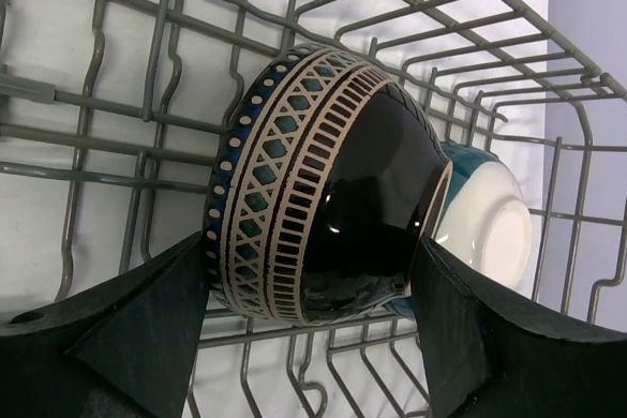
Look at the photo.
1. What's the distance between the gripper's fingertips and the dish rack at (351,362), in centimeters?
10.3 cm
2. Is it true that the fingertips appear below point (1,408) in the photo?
no
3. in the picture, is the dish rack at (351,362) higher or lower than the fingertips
lower
